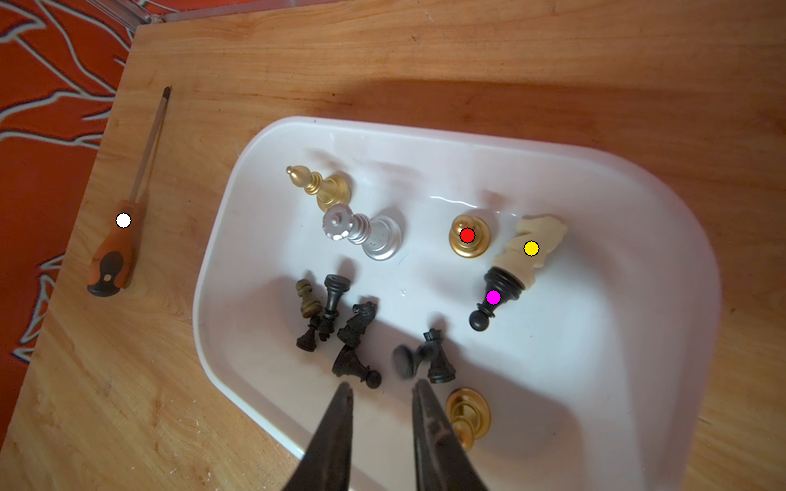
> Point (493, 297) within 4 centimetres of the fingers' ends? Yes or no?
no
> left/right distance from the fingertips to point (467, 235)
4.6 centimetres right
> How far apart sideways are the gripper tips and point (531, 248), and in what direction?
8.1 centimetres right
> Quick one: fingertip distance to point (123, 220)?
41.2 centimetres
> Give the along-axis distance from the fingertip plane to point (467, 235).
8.0 centimetres
